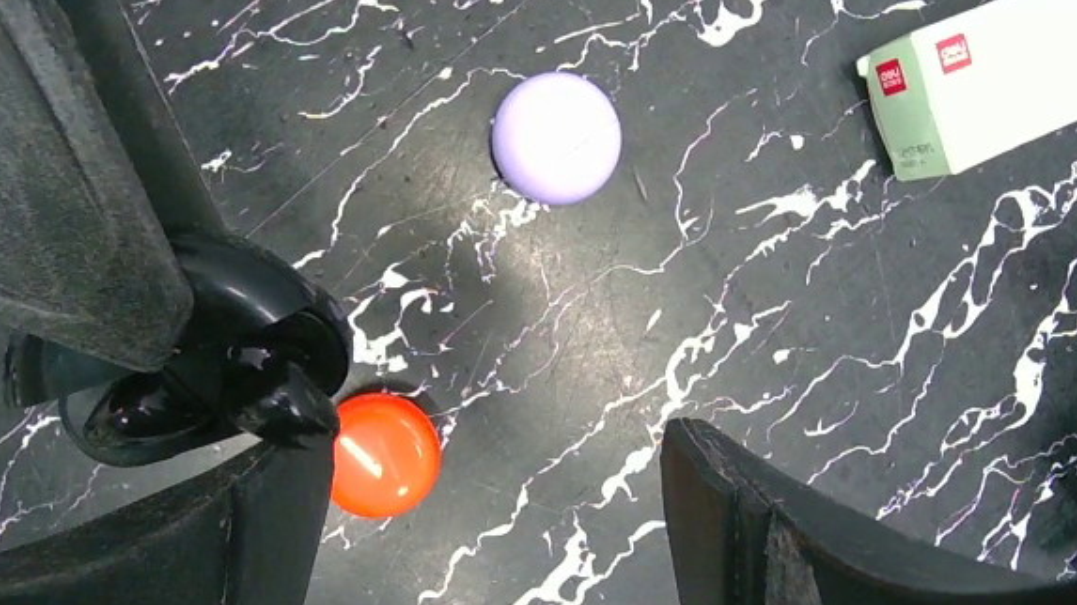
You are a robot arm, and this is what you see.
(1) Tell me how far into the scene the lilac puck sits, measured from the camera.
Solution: About 276mm.
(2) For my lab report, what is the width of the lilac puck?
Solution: About 48mm.
